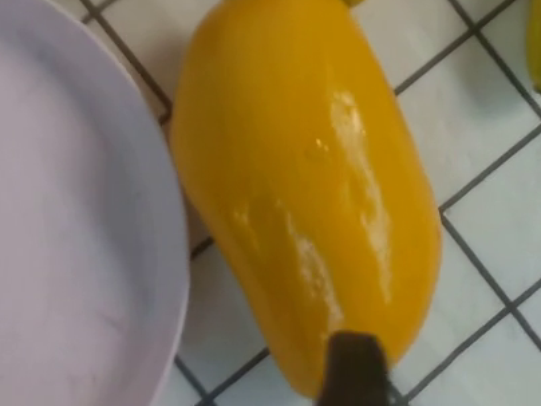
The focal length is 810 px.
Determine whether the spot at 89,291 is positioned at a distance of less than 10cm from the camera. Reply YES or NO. NO
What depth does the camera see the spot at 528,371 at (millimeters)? 258mm
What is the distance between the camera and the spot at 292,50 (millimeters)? 201mm
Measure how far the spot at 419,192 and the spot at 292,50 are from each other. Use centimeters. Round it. 5cm
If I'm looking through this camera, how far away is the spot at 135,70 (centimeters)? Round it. 25cm
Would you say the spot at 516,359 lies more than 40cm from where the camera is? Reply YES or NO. NO
